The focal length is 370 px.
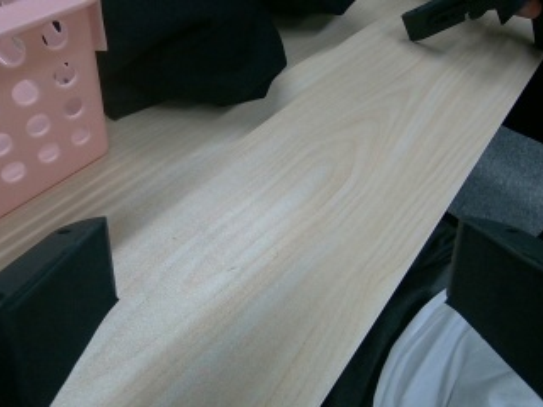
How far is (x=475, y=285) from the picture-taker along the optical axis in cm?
8.8

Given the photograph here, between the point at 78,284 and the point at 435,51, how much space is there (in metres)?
0.313

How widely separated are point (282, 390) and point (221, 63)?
14.7 cm

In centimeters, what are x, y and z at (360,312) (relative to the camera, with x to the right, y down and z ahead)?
(3.7, 4.6, 15.6)

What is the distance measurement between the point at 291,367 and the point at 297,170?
0.319ft

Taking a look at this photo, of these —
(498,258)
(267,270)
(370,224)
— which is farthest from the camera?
(370,224)

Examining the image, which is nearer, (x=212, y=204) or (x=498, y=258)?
(x=498, y=258)

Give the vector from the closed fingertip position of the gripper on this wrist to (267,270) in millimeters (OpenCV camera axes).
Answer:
(-5, 21, 44)

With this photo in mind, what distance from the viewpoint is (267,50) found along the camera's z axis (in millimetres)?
201

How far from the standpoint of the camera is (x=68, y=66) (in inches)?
5.00

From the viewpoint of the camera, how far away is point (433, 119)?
0.802 ft

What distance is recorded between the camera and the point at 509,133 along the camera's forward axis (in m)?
1.410

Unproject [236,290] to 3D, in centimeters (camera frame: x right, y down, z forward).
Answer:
(-1.4, 3.6, 15.0)

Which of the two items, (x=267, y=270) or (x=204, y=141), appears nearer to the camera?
(x=267, y=270)

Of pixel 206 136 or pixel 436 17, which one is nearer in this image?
pixel 206 136

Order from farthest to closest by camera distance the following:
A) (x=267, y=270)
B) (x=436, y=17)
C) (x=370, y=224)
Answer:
(x=436, y=17)
(x=370, y=224)
(x=267, y=270)

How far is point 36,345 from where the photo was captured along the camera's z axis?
2.42 inches

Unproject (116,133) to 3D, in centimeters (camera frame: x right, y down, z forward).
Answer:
(-8.1, -3.7, 18.7)

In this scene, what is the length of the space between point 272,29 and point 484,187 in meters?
1.221

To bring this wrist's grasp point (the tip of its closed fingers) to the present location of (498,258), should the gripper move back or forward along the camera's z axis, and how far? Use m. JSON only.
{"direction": "back", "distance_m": 0.032}

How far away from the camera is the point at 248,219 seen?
0.171 metres

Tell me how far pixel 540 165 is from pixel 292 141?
4.869 feet

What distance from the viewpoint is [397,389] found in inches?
10.30

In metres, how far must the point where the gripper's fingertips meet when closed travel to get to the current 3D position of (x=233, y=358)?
0.057

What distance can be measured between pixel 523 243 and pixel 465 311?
22 millimetres

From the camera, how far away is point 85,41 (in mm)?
125

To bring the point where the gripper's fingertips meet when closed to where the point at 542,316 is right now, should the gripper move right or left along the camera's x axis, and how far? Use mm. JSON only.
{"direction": "right", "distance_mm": 47}
